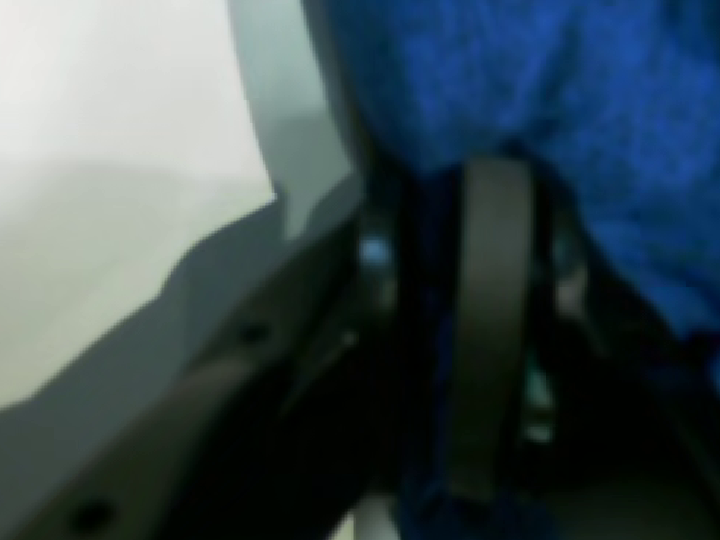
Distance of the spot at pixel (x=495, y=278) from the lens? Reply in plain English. Looking through the camera, the spot at pixel (x=495, y=278) is about 9.2 centimeters away.
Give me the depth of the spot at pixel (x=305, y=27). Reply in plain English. In this image, the depth of the spot at pixel (x=305, y=27) is roughly 11.1 centimeters.
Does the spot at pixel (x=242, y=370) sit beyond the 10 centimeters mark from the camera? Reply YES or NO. NO.
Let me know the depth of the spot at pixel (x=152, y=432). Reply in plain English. The distance from the camera to the spot at pixel (x=152, y=432) is 7.4 centimeters.
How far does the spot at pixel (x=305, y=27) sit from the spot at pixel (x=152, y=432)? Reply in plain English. The distance from the spot at pixel (x=152, y=432) to the spot at pixel (x=305, y=27) is 6.2 centimeters.
